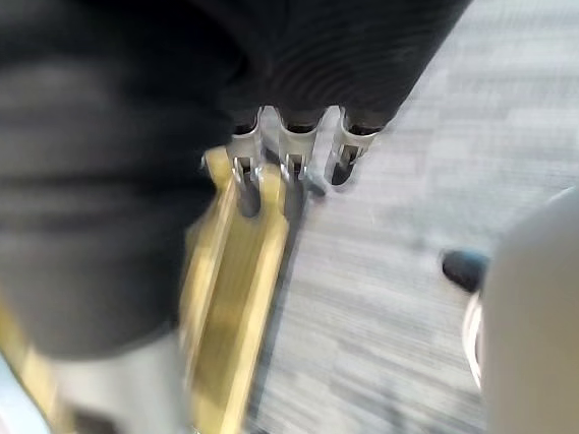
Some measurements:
<question>the depth at point 292,91?
(A) 0.183 metres (B) 0.073 metres (C) 0.116 metres</question>
<answer>(B)</answer>
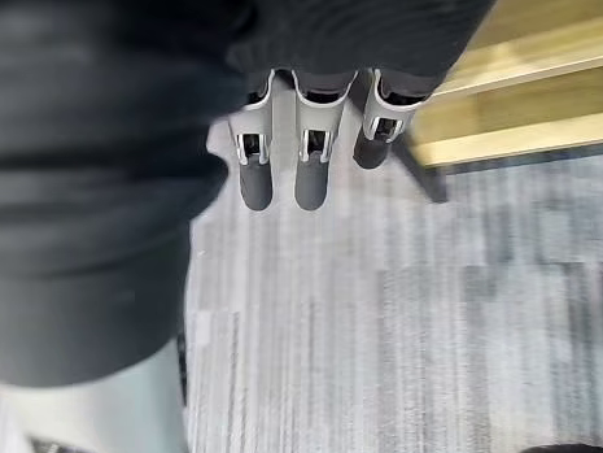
<question>the depth at point 485,362?
(A) 2.491 metres (B) 1.188 metres (C) 0.566 metres</question>
<answer>(C)</answer>
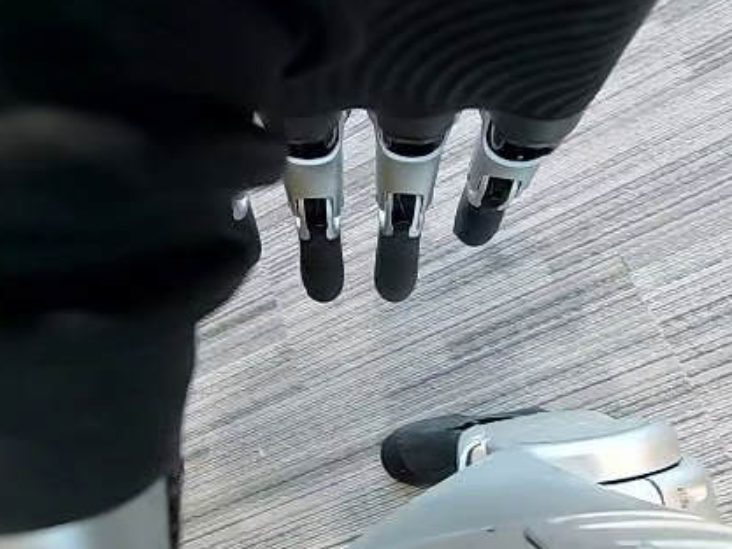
<question>the depth at point 271,313?
(A) 0.646 metres (B) 1.490 metres (C) 0.981 metres (D) 2.263 metres</question>
<answer>(A)</answer>
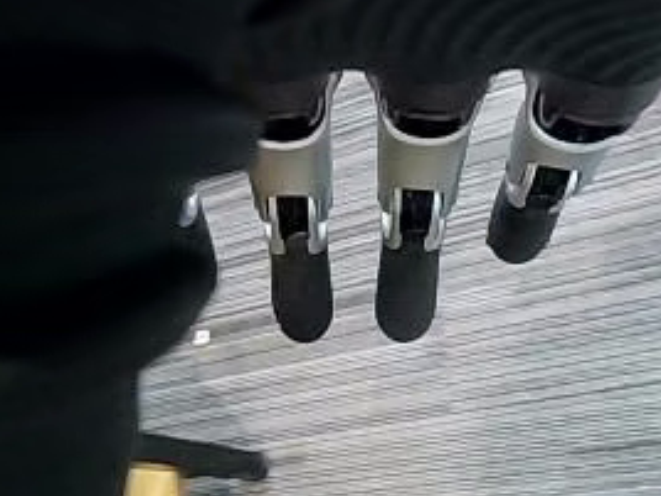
<question>the depth at point 309,319?
(A) 1.600 metres (B) 0.359 metres (C) 0.170 metres (D) 0.758 metres</question>
<answer>(C)</answer>
